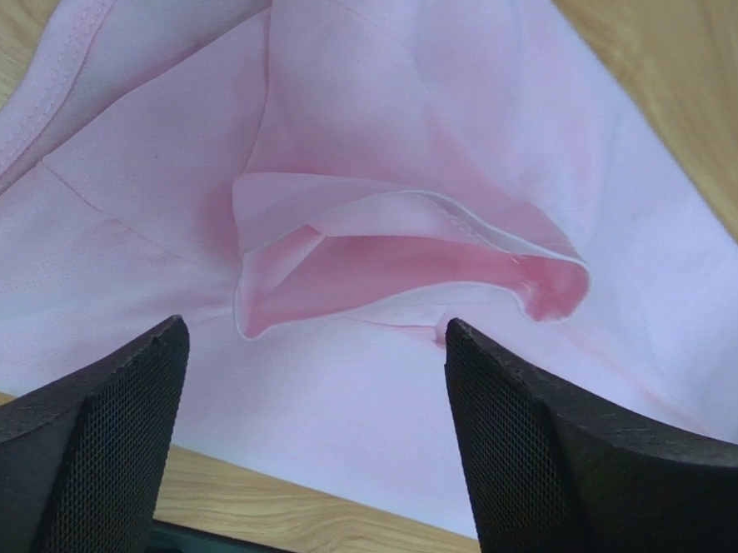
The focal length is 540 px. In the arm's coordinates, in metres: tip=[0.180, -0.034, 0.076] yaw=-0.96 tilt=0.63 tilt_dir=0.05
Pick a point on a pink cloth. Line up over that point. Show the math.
Pink cloth: at (320, 151)
Going straight down, the gripper lands at: (248, 242)
Offset right in the image ≈ 0.028 m
Offset up in the image ≈ 0.035 m
Image right, in the arm's axes = (cos(yaw), sin(yaw)) = (cos(-0.96), sin(-0.96)) = (0.574, -0.819)
Image up, in the arm's axes = (-sin(yaw), cos(yaw)) = (0.819, 0.574)
Move = offset right · image right + offset up · image up = 0.028 · (0.574, -0.819) + 0.035 · (0.819, 0.574) = (0.045, -0.003) m
New position = tip + move = (0.180, -0.034) + (0.045, -0.003) = (0.225, -0.037) m
Distance to move = √(0.045² + (-0.003)²) = 0.045 m
Lined up to begin with (within 0.02 m)? 0.045 ≥ 0.02, so no
